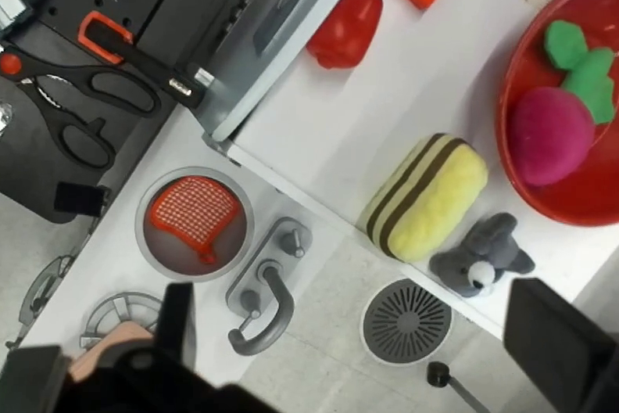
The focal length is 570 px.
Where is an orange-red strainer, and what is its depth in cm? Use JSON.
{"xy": [194, 210], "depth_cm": 80.9}
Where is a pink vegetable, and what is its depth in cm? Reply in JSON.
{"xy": [552, 139], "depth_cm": 36.8}
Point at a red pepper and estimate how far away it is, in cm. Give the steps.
Position in the image: (347, 26)
Opposite edges: (329, 15), (370, 45)
Size in the image = √((370 − 329)² + (45 − 15)²) = 51 px
True size ≈ 3.2 cm
Distance = focal length × true size ÷ size in the image = 570 × 3.2 ÷ 51 = 35.8 cm
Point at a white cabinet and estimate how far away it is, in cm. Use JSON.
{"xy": [430, 62], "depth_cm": 39.0}
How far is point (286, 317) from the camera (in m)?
0.69
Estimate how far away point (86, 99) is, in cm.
47.3
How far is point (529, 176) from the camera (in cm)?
37.4
